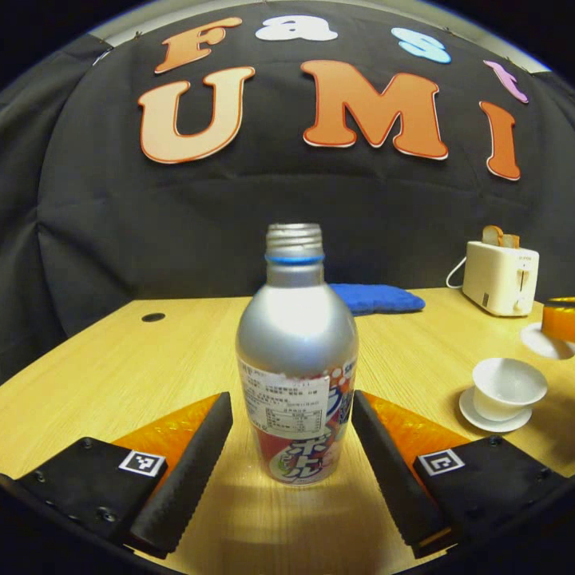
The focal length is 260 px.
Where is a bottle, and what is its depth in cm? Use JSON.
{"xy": [297, 342], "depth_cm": 9.4}
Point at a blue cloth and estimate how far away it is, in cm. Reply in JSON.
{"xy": [378, 298], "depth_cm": 44.8}
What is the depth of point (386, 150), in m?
0.446
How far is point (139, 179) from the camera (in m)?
0.450
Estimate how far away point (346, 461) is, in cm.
14.9
